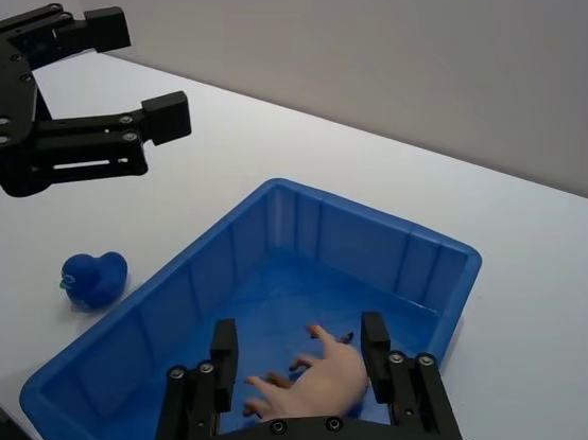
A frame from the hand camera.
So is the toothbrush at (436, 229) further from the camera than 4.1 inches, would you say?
toothbrush not visible
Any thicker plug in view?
no
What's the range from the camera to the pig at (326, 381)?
10.2 inches
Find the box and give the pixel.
(372, 243)
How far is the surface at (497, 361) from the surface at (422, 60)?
13.4 inches
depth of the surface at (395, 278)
13.3 inches
